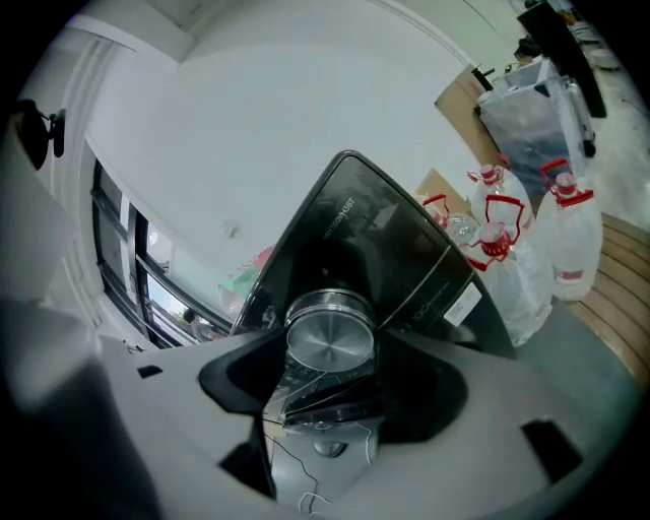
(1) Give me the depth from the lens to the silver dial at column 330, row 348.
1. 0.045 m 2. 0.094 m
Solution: 2.
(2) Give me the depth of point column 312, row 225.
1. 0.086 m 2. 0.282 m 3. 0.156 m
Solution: 1.
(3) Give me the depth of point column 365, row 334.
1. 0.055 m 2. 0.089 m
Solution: 2.
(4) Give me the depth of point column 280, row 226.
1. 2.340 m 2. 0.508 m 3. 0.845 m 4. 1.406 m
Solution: 3.
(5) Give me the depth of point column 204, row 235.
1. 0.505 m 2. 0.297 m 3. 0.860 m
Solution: 3.
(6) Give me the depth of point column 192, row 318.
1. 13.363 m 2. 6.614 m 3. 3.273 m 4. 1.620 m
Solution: 4.
